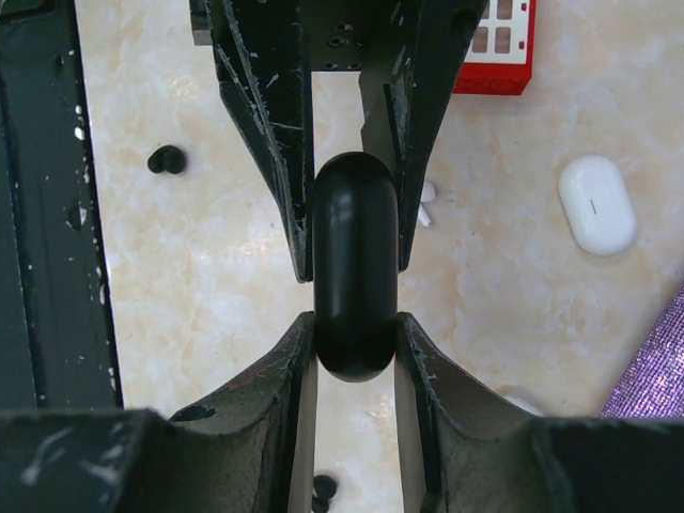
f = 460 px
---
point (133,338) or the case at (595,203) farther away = point (133,338)
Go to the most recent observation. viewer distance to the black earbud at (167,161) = 346 mm
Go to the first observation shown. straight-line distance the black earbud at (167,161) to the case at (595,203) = 298 mm
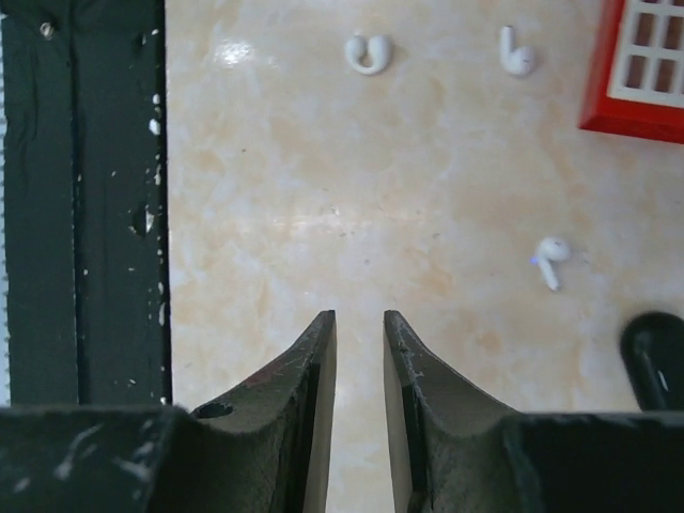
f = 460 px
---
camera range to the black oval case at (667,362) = 233 mm
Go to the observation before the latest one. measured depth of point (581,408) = 307 mm
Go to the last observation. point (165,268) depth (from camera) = 317 mm
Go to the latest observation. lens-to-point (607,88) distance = 229 mm
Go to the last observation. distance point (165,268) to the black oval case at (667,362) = 307 mm
